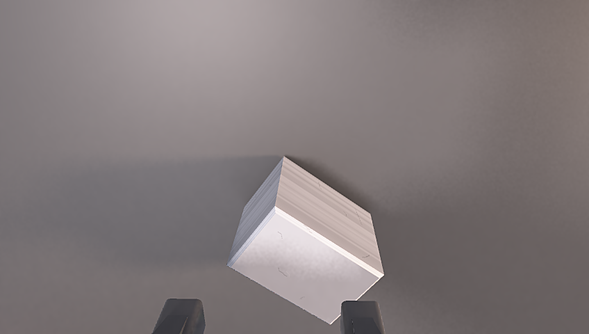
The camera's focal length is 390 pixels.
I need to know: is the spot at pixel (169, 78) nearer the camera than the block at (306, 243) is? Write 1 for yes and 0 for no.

0

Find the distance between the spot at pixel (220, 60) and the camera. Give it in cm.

14.9

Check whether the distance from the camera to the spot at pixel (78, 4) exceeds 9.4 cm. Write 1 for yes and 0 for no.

1

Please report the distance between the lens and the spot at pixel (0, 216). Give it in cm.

18.6

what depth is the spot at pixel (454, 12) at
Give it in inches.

5.4

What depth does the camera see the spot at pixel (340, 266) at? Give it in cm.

13.6

